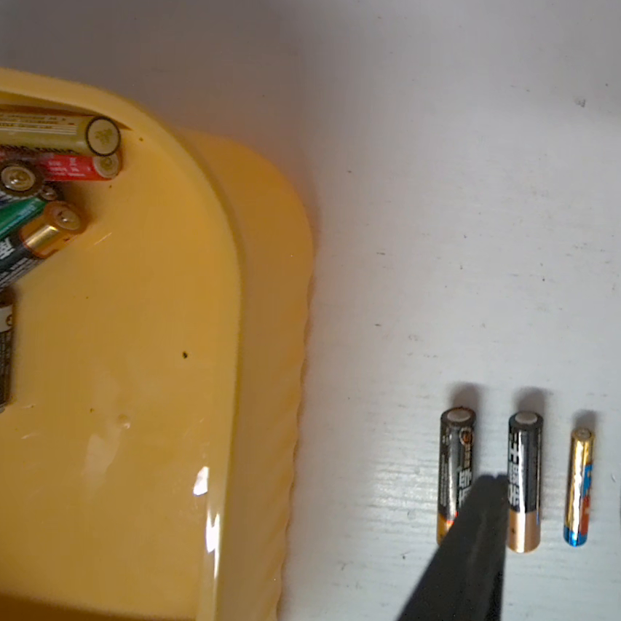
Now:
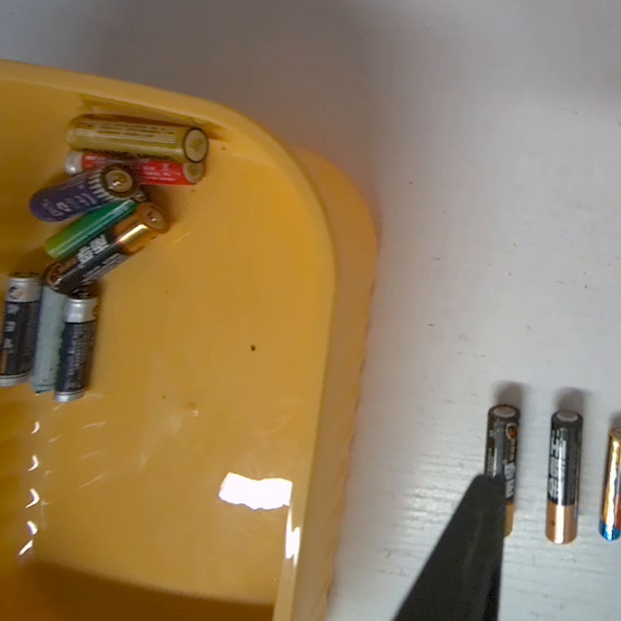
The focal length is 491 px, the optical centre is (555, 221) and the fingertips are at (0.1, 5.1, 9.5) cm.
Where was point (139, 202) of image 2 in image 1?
[48, 200]
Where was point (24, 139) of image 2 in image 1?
out of view
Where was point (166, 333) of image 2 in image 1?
[89, 342]
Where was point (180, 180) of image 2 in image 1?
[92, 175]
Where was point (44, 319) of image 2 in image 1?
out of view
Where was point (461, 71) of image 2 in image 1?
[399, 49]
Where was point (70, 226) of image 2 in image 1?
out of view
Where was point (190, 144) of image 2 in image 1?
[95, 136]
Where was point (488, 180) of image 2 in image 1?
[434, 167]
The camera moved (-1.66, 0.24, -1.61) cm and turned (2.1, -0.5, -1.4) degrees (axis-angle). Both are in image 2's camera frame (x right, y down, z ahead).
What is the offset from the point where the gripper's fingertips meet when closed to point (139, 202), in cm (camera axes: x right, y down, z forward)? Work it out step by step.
Same point in image 1: (48, 200)
Lens distortion: small
Corrected for the turn = (48, 200) rotated by (-2.1, 0.5, 1.4) degrees = (58, 206)
Disparity in x = 58 - 139 = -81 px
Pixels from centre = 58 - 555 = -497 px
Depth = (focal length * move right - pixels from centre * move ahead) / disparity = (491 * (-1.66) - (-497) * (-1.61)) / (-81) = (-815.06 - 800.17) / (-81) = -1615.23 / (-81) = 19.9 cm
Right of the camera = (x - centre x) * depth / focal length = (139 - 555) * 19.9 / 491 = -16.9 cm
Down from the camera = (y - centre y) * depth / focal length = (202 - 221) * 19.9 / 491 = -0.8 cm
From the fingertips = (right, down, depth) - fingertips = (-16.9, -0.8, 19.9) - (0.1, 5.1, 9.5) = (-17.0, -5.9, 10.4) cm
Between the fingers? no
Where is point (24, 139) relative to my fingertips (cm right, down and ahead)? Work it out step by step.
Same point in image 1: out of view, so can't triangulate
Estimated depth ~ 18.7 cm
Right of the camera ~ -20.4 cm
Down from the camera ~ -2.9 cm
From the fingertips = (right, down, depth) - fingertips = (-20.4, -2.9, 18.7) - (0.1, 5.1, 9.5) = (-20.5, -8.0, 9.2) cm
Between the fingers? no
